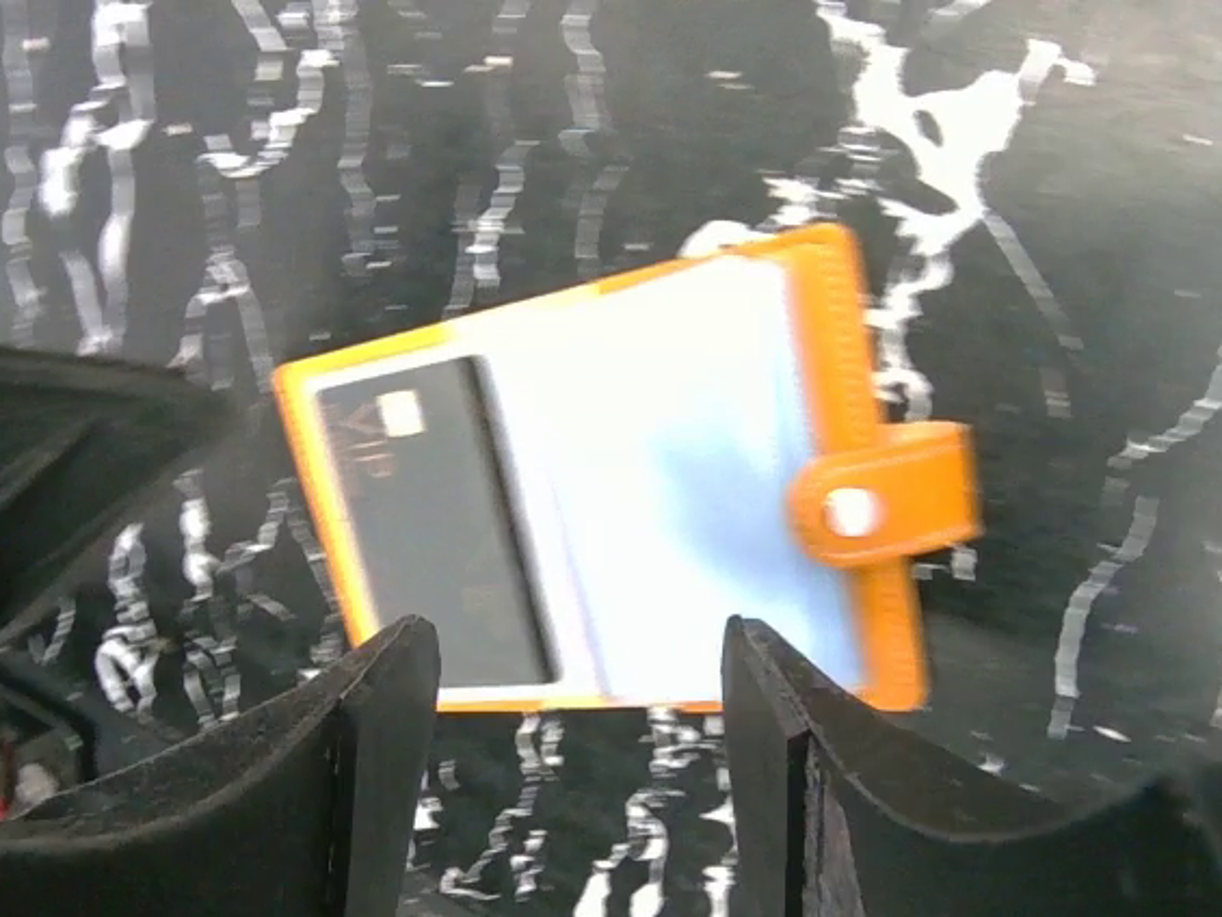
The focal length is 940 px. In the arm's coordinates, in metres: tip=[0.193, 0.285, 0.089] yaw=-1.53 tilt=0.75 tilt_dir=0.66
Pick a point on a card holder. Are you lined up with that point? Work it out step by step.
Card holder: at (719, 492)
Where the gripper would land, going straight down: (727, 531)
Offset right in the picture ≈ -0.002 m
Offset up in the picture ≈ 0.009 m
Picture right, in the arm's axes = (cos(yaw), sin(yaw)) = (cos(-1.53), sin(-1.53)) = (0.041, -0.999)
Picture up, in the arm's axes = (-sin(yaw), cos(yaw)) = (0.999, 0.041)
Move = offset right × picture right + offset up × picture up = -0.002 × (0.041, -0.999) + 0.009 × (0.999, 0.041) = (0.009, 0.002) m
New position = tip + move = (0.193, 0.285) + (0.009, 0.002) = (0.202, 0.287) m
Length of the move = √(0.009² + 0.002²) = 0.009 m
Lined up (within 0.02 m)? 0.009 < 0.02, so yes
